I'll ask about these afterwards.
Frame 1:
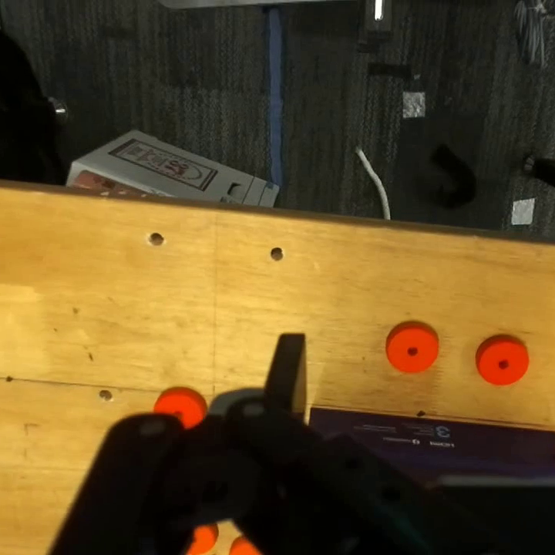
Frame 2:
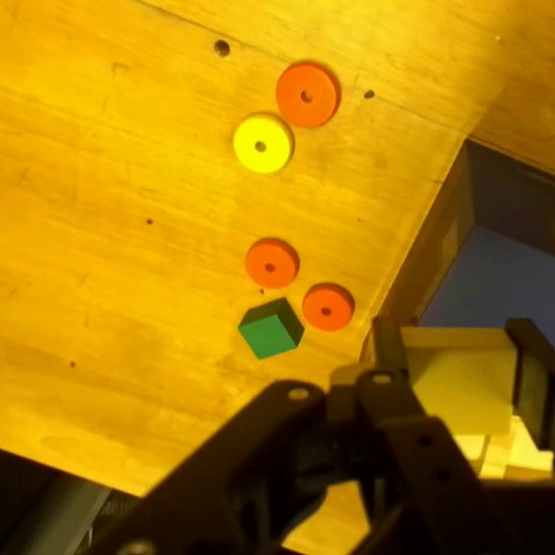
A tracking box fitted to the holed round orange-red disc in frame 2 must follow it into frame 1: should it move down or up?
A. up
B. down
B

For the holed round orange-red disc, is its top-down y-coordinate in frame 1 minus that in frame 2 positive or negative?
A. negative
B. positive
B

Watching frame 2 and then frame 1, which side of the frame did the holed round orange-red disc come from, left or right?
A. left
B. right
A

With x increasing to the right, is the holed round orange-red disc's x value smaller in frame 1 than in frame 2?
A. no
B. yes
A

